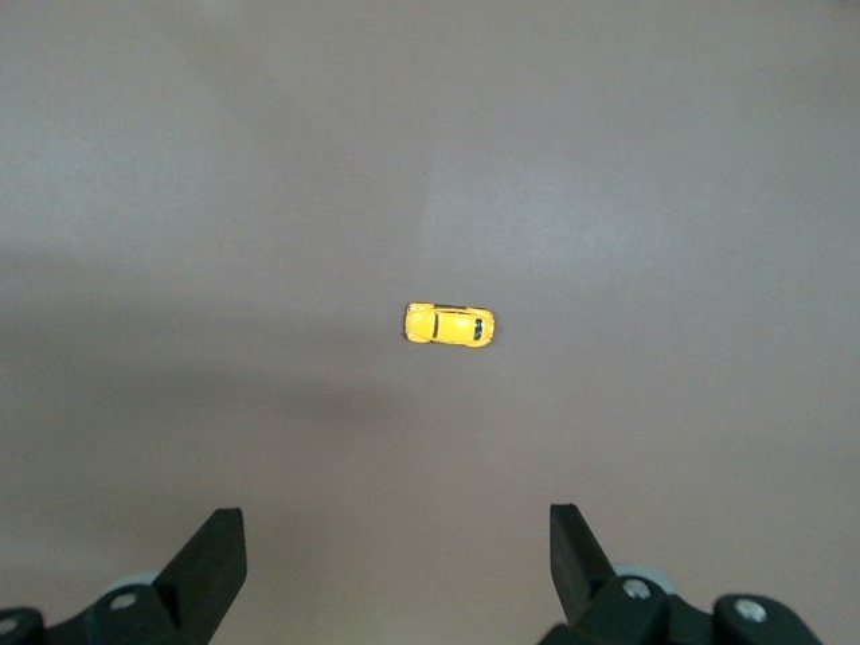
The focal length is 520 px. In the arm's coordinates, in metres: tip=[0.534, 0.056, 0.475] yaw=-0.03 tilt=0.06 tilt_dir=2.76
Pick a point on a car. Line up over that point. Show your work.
Car: pixel (449, 325)
Where the gripper would land: (441, 339)
Error right in the image: about 0.010 m
Error up in the image: about 0.016 m
Image right, in the arm's axes = (cos(yaw), sin(yaw)) = (cos(-0.03), sin(-0.03)) = (1.000, -0.030)
Image up, in the arm's axes = (-sin(yaw), cos(yaw)) = (0.030, 1.000)
Move = error right * image right + error up * image up = 0.010 * (1.000, -0.030) + 0.016 * (0.030, 1.000) = (0.010, 0.016) m
Goal = tip + move = (0.534, 0.056) + (0.010, 0.016) = (0.544, 0.072) m
Distance to move = sqrt(0.010^2 + 0.016^2) = 0.019 m
Lined up already (within 0.02 m)? 0.019 < 0.02, so yes
